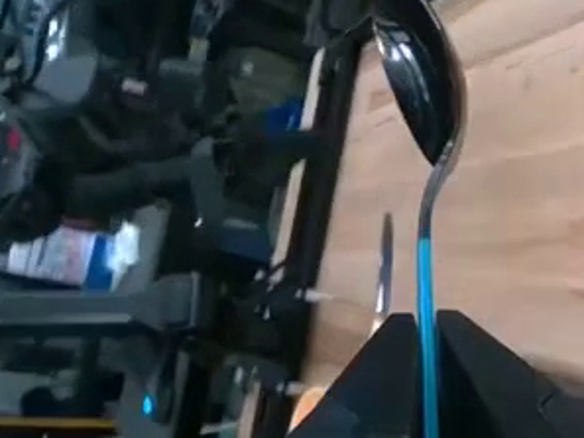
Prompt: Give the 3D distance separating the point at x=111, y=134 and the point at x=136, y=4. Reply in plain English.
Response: It's about 336.6 centimeters.

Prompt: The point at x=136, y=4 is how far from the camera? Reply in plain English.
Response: The point at x=136, y=4 sits about 359.6 centimeters away.

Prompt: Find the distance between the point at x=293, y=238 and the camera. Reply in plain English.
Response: The depth is 80.7 centimeters.

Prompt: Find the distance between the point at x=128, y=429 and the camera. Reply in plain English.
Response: Maybe 131.0 centimeters.

